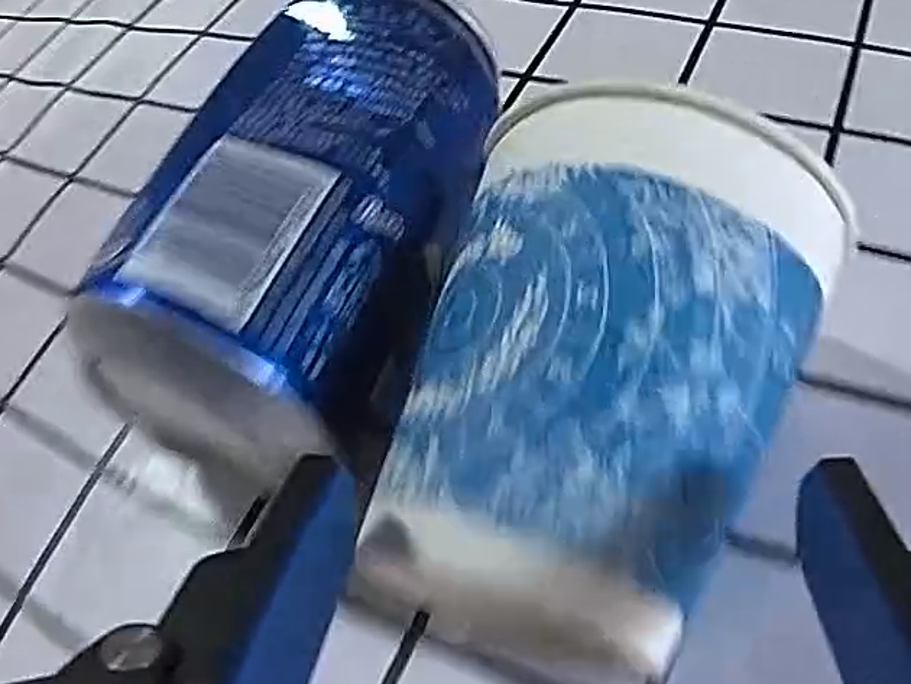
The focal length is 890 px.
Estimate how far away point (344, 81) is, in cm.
17.5
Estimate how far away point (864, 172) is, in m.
0.217
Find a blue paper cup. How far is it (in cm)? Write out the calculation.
Position in the image: (647, 268)
Opposite edges: (434, 316), (772, 430)
Span in the image = sqrt((772 - 434)^2 + (430 - 316)^2) = 357 px
Physical span: about 5.5 cm
Depth = focal length * physical span / span in the image = 890 * 5.5 / 357 = 13.7 cm
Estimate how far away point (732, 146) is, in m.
0.141
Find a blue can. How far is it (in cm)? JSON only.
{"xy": [253, 307], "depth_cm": 14.2}
